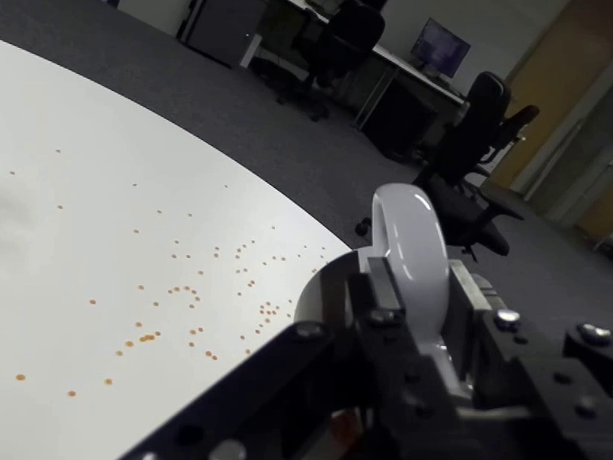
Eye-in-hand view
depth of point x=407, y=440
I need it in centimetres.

7.9

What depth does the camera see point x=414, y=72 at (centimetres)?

461.6

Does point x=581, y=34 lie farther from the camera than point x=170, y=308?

Yes

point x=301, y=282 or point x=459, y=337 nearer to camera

point x=459, y=337

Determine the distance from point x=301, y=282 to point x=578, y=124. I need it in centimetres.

590.2

